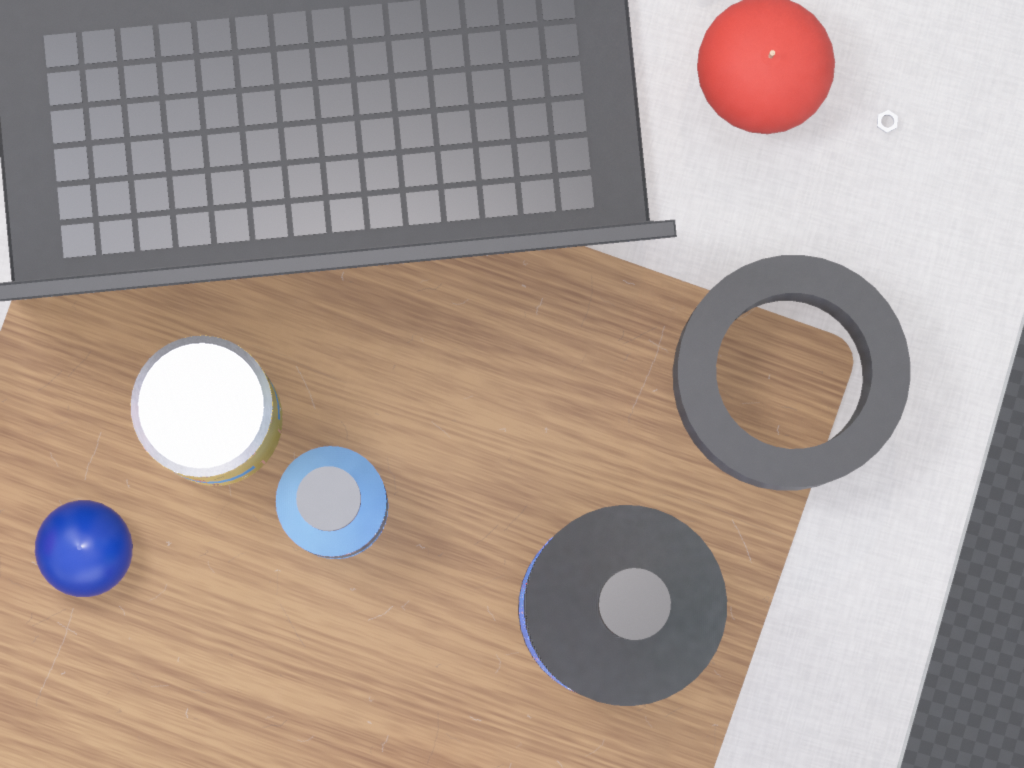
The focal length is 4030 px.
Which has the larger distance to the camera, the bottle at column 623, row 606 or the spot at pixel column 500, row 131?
The spot at pixel column 500, row 131.

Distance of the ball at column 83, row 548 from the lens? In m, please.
1.95 metres.

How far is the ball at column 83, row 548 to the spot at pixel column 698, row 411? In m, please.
0.30 metres.

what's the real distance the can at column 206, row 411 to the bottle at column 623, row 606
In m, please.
0.28 metres.

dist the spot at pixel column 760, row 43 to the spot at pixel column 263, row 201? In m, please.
0.26 metres.

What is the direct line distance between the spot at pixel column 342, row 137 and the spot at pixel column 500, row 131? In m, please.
0.08 metres.

